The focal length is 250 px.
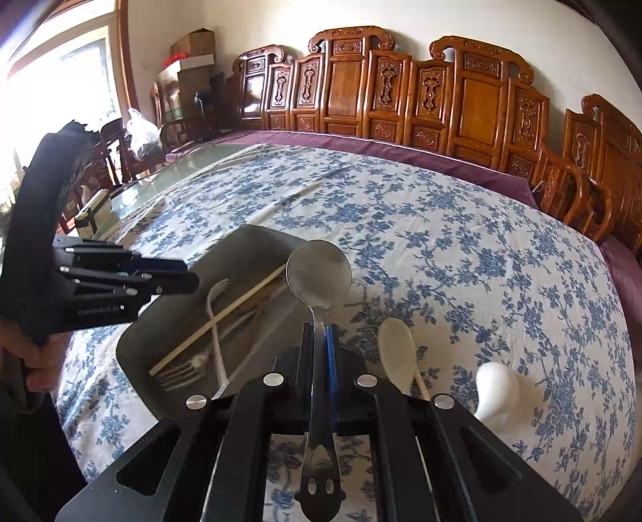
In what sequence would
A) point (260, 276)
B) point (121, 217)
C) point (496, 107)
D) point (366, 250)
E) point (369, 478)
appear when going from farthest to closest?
1. point (496, 107)
2. point (121, 217)
3. point (366, 250)
4. point (260, 276)
5. point (369, 478)

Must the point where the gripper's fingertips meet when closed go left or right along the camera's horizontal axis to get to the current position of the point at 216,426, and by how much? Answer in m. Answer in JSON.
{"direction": "left", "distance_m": 0.035}

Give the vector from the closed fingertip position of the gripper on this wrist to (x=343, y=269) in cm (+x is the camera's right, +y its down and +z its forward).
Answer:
(1.4, -3.7, 2.8)

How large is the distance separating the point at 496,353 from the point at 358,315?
0.15 m

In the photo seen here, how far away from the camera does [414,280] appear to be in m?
0.27

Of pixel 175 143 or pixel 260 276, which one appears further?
pixel 175 143

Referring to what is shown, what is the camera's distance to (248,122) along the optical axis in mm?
1481

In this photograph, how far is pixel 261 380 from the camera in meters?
0.08

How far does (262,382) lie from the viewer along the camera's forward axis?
0.08 meters

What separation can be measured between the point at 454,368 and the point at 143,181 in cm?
95.1

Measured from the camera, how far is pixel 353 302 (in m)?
0.26

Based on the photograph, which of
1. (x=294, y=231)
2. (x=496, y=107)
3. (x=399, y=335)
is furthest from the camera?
(x=496, y=107)

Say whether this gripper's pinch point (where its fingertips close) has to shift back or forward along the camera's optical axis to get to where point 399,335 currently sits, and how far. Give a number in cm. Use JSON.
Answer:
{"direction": "forward", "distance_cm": 7.4}

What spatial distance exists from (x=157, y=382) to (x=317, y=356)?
0.18m

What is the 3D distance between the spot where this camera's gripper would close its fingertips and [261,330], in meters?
0.12

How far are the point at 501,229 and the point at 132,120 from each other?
227.4cm

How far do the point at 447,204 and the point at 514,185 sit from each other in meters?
0.68

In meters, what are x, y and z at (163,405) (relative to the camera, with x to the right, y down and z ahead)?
(-0.137, 0.118, 0.162)

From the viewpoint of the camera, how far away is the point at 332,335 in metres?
0.11

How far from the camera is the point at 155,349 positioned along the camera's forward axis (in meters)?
0.20

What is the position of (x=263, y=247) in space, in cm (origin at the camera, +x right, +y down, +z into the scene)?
(-6.6, -2.7, 28.3)

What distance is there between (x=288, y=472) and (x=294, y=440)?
2.8 centimetres

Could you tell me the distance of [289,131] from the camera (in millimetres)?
1288

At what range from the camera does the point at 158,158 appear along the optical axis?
54.39 inches

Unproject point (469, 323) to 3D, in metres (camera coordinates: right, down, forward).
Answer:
(0.158, 0.055, 0.222)

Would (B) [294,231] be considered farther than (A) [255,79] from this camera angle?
No

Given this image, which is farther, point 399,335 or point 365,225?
point 365,225
